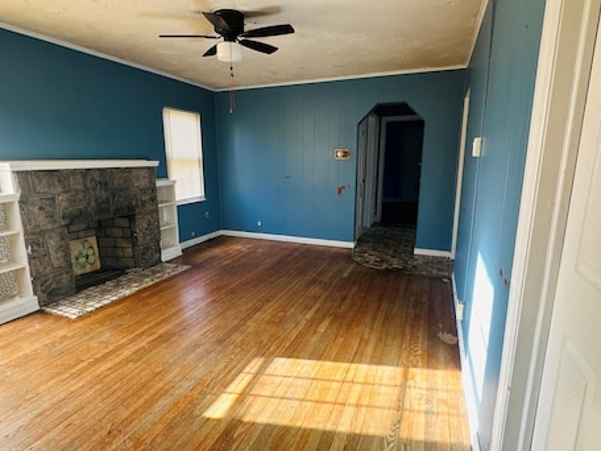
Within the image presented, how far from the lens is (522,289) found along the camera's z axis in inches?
45.9

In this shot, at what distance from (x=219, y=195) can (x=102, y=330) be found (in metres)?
3.73

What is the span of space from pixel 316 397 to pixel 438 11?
3.06 metres

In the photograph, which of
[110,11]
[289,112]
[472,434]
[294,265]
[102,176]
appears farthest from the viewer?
[289,112]

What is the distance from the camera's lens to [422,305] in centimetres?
345

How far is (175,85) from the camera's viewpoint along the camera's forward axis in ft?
16.5

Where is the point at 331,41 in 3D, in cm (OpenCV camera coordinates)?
(31, -190, 354)

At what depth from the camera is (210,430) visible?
1.86 m

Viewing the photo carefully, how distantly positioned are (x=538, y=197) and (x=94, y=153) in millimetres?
4264

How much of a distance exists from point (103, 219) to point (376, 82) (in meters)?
4.16

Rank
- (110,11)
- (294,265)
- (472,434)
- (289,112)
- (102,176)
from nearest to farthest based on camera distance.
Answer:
(472,434) → (110,11) → (102,176) → (294,265) → (289,112)

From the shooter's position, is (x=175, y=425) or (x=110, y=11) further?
(x=110, y=11)

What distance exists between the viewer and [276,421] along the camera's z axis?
194 centimetres

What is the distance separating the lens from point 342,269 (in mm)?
4540

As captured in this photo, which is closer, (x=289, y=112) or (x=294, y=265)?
(x=294, y=265)

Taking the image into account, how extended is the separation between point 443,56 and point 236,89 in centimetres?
325

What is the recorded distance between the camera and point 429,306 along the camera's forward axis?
11.2 feet

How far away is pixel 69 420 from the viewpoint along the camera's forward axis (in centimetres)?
189

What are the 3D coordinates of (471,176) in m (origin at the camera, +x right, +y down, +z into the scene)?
(1.50, -0.44, 3.08)

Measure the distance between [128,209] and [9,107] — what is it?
1.52 metres

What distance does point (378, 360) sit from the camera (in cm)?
254

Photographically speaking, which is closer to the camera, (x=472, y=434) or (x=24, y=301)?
(x=472, y=434)

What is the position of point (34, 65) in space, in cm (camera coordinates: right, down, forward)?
(-260, -157, 322)
